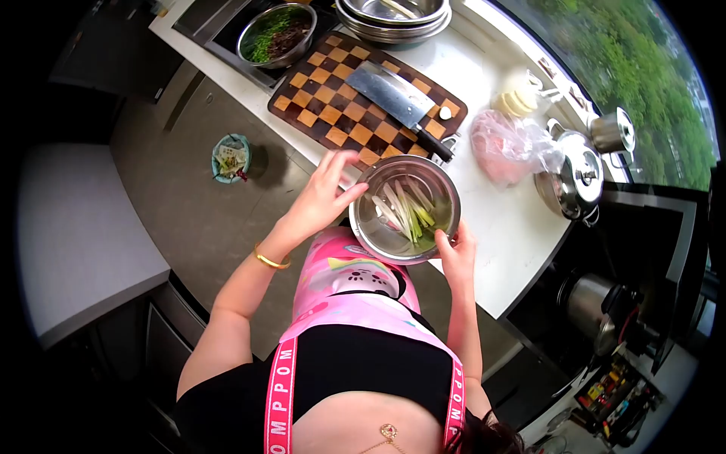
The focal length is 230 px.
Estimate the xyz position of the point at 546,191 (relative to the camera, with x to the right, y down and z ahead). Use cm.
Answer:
(45.7, -7.3, 48.3)

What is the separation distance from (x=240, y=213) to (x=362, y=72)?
109.1 cm

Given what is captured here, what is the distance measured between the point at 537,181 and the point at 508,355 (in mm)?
1380

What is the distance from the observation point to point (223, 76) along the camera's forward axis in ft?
1.639

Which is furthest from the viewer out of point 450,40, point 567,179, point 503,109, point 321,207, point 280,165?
point 280,165

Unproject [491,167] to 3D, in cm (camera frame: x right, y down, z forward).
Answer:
(28.6, -12.5, 49.9)

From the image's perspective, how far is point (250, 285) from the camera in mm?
296

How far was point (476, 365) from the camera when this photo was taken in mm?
340

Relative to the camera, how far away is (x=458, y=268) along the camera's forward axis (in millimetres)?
329

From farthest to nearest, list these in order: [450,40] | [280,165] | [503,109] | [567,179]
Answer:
[280,165]
[450,40]
[503,109]
[567,179]

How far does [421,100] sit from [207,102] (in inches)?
53.63

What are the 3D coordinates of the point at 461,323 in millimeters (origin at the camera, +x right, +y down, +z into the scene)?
(145, 171, 336)

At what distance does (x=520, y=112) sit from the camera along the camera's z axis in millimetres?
434

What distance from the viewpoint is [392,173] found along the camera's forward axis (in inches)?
16.94

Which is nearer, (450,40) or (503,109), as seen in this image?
(503,109)

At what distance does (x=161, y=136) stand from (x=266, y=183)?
0.933 m

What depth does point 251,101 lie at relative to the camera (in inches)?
20.51

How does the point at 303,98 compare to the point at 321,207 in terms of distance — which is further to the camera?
the point at 303,98

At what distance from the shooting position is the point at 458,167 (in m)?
0.539

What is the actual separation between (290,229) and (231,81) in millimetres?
563

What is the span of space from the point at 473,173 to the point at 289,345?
1.760 ft

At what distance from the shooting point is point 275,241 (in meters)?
0.302

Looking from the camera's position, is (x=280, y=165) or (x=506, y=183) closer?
(x=506, y=183)
